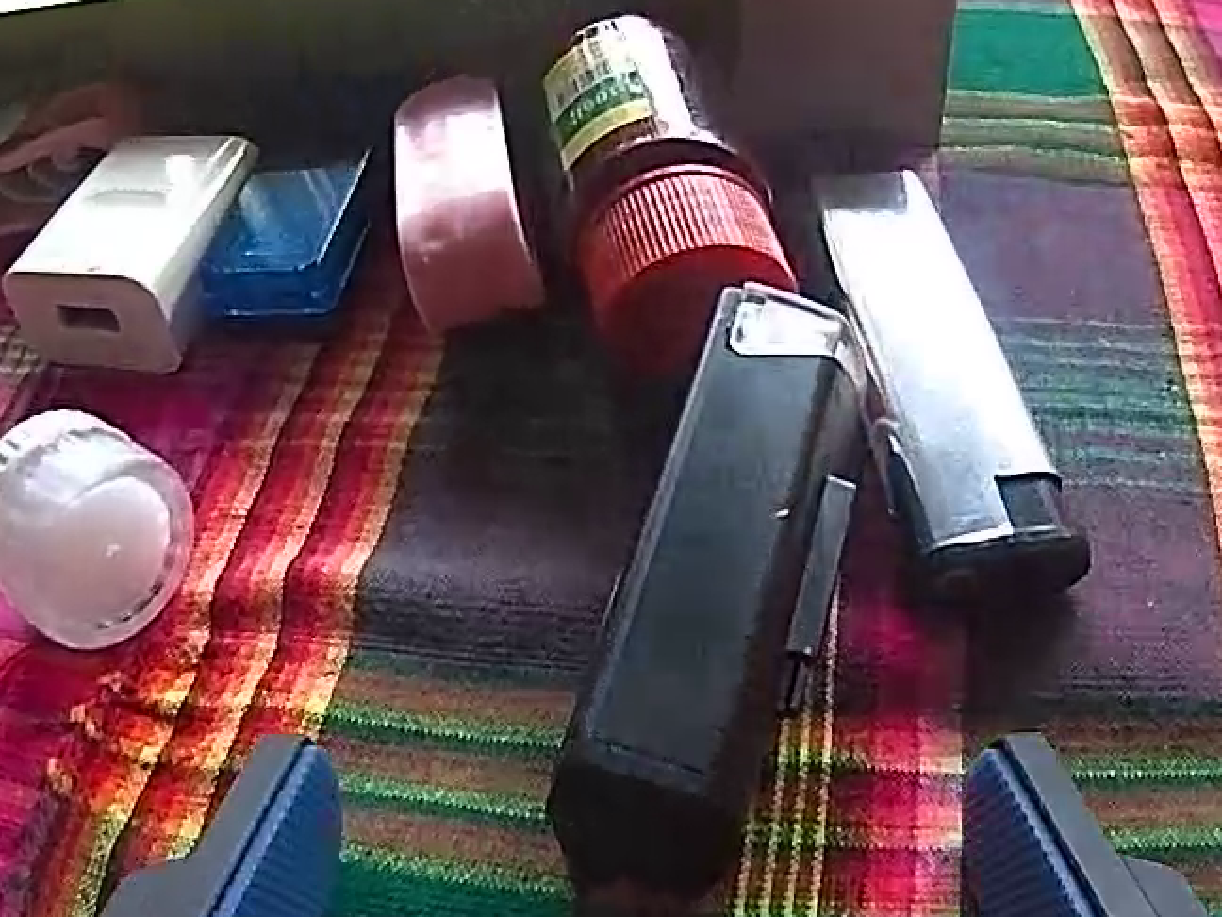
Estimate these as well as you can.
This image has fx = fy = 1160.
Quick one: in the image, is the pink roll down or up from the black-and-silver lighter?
Up
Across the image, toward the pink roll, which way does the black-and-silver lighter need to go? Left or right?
Left
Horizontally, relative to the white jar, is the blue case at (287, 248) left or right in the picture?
Right
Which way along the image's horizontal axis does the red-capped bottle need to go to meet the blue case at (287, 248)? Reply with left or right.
Left
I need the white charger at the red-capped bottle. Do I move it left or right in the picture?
Right
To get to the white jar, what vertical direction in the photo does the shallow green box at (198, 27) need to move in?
Down
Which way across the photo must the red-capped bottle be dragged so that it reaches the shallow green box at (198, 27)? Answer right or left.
Left
